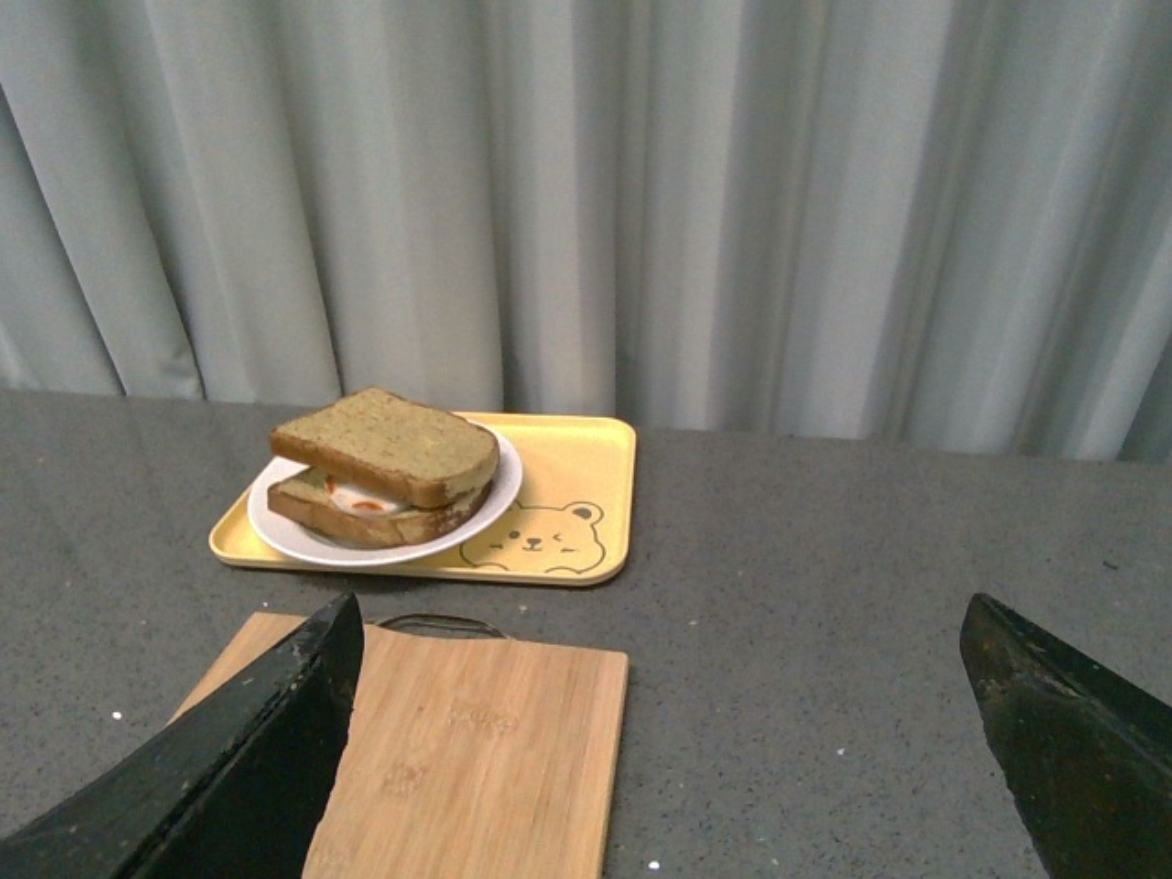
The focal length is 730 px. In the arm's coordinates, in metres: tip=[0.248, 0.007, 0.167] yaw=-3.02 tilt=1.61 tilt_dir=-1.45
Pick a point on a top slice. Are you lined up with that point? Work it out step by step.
Top slice: at (412, 453)
Spot straight below the gripper: below the picture
Gap right in the picture ≈ -0.140 m
Gap up in the picture ≈ 0.381 m
Picture right, in the arm's axes = (cos(yaw), sin(yaw)) = (cos(-3.02), sin(-3.02)) = (-0.993, -0.121)
Picture up, in the arm's axes = (-sin(yaw), cos(yaw)) = (0.121, -0.993)
Move = gap right * picture right + gap up * picture up = -0.140 * (-0.993, -0.121) + 0.381 * (0.121, -0.993) = (0.185, -0.361) m
Goal = tip + move = (0.248, 0.007) + (0.185, -0.361) = (0.433, -0.354) m
Length of the move = sqrt(0.185^2 + (-0.361)^2) = 0.406 m
Lined up (within 0.02 m)? 0.406 >= 0.02, so no
